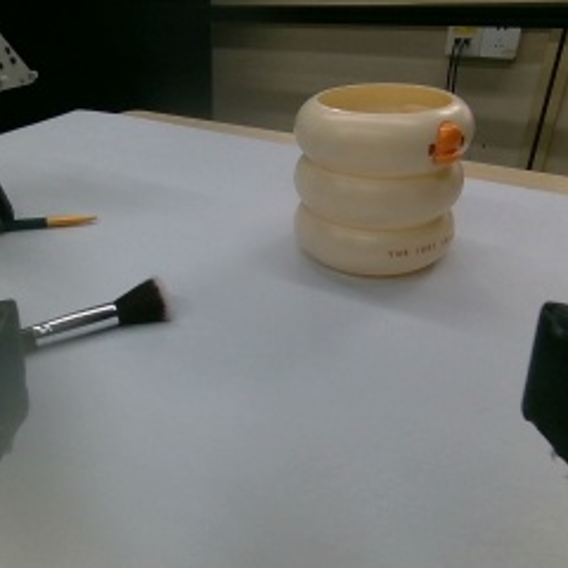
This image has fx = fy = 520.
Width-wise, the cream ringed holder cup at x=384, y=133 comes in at 0.097 m.
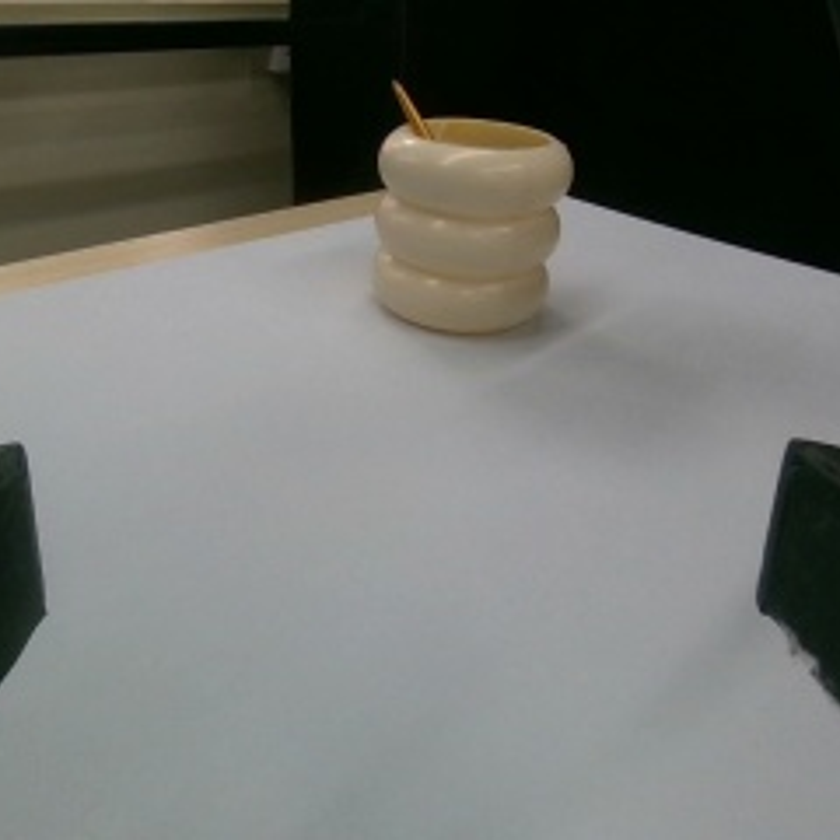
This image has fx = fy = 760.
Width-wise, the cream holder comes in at 0.098 m.
